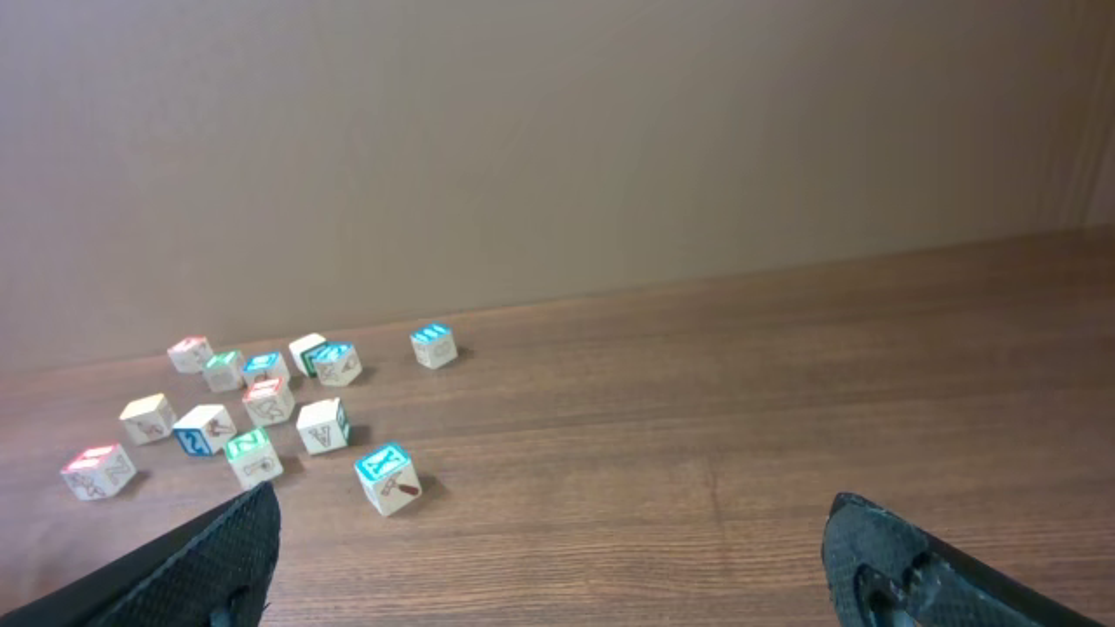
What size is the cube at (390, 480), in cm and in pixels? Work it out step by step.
Real span ≈ 3.9 cm
Opposite edges: (374, 453), (404, 504)
Apparent span = √((404 − 374)² + (504 − 453)²) = 59 px
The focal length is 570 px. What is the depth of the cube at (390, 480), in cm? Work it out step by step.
Depth = focal length × real span / apparent span = 570 × 3.9 / 59 = 37.7 cm
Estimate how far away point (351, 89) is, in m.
0.55
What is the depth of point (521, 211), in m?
0.60
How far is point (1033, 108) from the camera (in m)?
0.54
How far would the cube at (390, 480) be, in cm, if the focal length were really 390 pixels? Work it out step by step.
Depth = focal length × real span / apparent span = 390 × 3.9 / 59 = 25.8 cm
